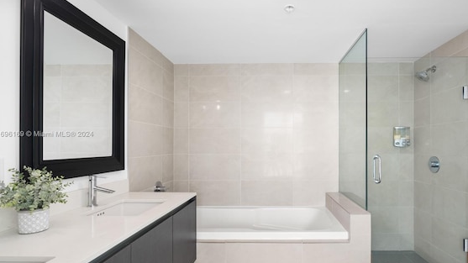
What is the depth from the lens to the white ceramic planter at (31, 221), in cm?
125.8
